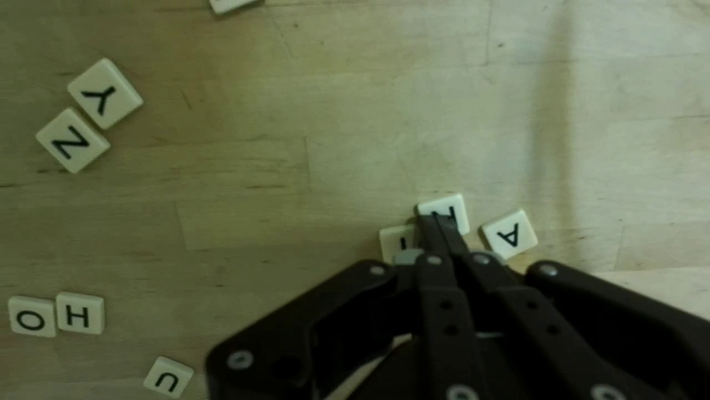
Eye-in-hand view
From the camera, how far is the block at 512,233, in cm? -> About 17.6 cm
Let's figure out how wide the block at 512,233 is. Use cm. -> About 2.1 cm
